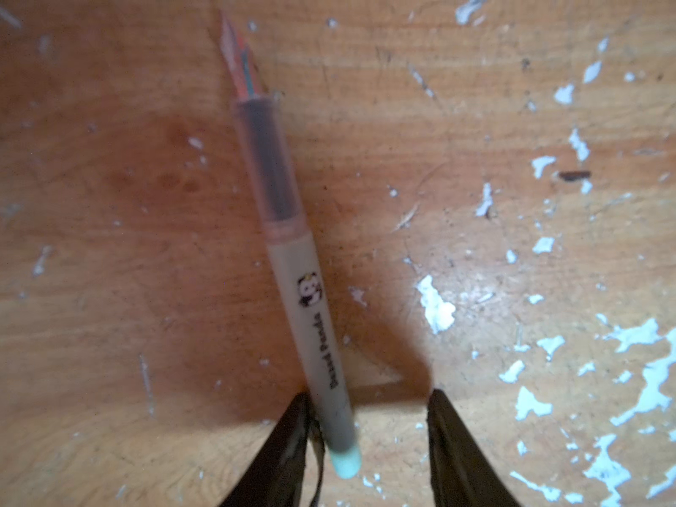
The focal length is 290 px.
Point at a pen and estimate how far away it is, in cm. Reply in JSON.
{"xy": [289, 238], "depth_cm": 7.3}
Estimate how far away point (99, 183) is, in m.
0.07
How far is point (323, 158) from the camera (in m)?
0.07
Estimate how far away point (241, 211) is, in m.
0.08
